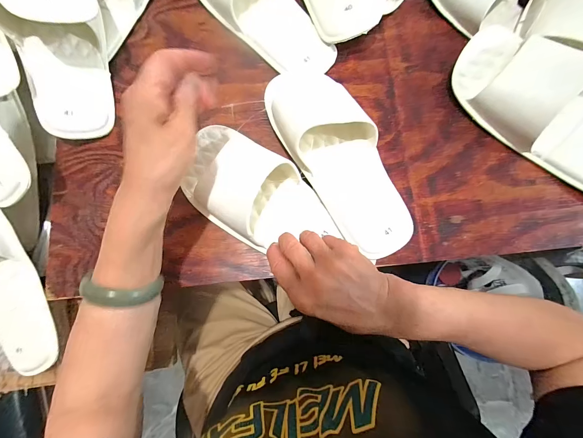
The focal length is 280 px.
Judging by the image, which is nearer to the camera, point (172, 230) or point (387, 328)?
point (387, 328)

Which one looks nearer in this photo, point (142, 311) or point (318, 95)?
point (142, 311)

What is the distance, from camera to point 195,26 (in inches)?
15.65

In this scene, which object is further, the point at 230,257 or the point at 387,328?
the point at 230,257

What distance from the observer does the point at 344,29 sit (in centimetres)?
35.2

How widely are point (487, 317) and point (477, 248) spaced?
0.107 m

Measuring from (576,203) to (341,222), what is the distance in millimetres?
285

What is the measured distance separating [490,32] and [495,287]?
2.112ft

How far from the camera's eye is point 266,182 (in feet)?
1.089

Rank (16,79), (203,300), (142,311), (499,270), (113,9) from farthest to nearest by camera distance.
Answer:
(499,270) > (203,300) > (113,9) > (16,79) > (142,311)

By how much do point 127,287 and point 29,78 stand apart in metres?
0.296

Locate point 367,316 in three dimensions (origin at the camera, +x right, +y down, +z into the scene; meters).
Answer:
(0.064, 0.081, 0.232)

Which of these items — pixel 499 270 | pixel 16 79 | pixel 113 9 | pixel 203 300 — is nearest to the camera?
pixel 16 79

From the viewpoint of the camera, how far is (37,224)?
1.215 ft

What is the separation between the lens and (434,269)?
0.723m

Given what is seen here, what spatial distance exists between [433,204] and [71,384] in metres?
0.408

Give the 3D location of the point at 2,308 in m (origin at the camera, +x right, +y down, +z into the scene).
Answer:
(-0.343, 0.107, 0.331)

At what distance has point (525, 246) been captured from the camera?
1.062 feet

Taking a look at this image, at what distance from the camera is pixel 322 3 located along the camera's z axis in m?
0.370

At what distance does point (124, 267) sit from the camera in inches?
9.17

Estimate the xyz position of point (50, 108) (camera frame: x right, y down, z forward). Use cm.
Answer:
(-28.5, -13.1, 33.0)

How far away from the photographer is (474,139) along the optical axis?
0.353 meters

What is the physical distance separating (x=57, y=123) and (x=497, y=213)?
536mm
